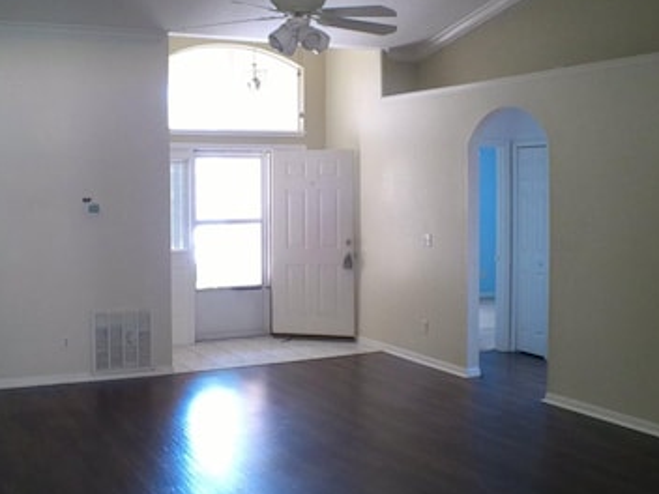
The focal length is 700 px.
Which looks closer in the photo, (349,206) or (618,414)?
(618,414)

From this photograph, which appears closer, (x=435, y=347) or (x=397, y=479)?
(x=397, y=479)

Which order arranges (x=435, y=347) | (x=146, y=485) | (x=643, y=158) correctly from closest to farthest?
1. (x=146, y=485)
2. (x=643, y=158)
3. (x=435, y=347)

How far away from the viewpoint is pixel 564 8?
18.5 feet

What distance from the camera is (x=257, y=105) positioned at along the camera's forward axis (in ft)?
25.2

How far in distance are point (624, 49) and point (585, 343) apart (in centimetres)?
214

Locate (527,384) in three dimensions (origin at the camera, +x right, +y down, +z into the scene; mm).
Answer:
(1595, 1108, 6044)

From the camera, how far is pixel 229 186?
765cm

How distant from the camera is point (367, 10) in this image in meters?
3.64

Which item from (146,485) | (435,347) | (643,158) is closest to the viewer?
(146,485)

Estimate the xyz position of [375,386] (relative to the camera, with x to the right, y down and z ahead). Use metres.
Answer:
(0.36, 1.12, 5.90)

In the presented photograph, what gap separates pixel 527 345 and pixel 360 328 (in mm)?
1647

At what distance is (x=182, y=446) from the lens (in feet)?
14.5

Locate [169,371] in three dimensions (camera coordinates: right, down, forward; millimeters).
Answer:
(-1394, 1070, 6074)

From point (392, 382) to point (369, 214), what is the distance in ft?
6.42

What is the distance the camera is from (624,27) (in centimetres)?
522

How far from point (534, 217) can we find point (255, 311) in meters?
3.10

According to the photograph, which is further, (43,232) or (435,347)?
(435,347)

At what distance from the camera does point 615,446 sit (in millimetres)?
4645

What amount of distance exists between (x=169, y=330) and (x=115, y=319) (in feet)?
1.66

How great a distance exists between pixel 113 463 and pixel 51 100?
117 inches

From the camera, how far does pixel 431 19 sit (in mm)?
6332

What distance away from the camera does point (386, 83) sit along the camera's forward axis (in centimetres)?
706
